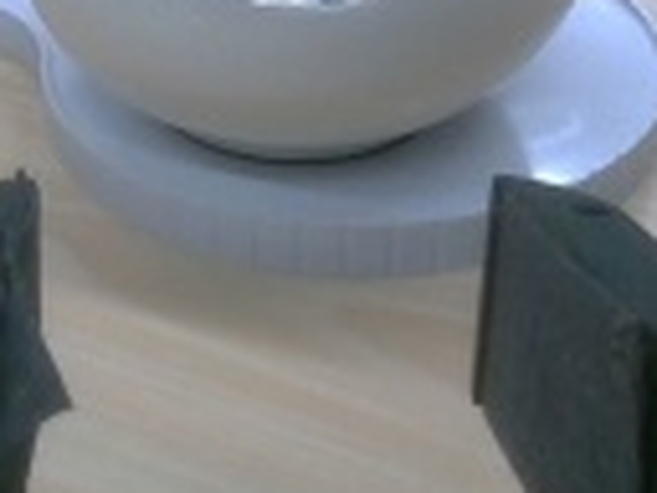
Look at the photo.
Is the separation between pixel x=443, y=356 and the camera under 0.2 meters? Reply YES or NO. NO
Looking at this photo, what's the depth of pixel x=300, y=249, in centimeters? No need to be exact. about 25 centimeters
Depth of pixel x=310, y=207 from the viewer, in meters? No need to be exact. about 0.25 meters
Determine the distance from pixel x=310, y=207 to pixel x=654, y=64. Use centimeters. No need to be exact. about 11 centimeters
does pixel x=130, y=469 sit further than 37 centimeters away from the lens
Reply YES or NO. NO
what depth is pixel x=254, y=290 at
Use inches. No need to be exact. about 10 inches
